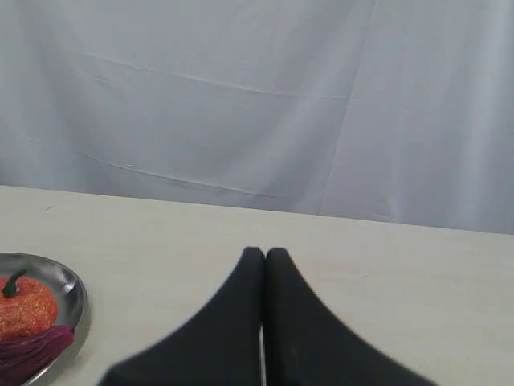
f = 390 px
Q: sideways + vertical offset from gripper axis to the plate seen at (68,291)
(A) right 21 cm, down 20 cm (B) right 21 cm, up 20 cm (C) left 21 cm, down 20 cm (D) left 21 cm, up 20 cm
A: C
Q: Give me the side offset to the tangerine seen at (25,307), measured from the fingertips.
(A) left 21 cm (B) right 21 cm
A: A
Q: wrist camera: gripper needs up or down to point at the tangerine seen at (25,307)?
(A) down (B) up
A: A
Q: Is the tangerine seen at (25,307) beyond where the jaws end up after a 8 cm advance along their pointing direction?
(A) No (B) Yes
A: B
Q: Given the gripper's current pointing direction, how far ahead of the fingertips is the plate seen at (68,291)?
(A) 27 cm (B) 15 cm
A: A
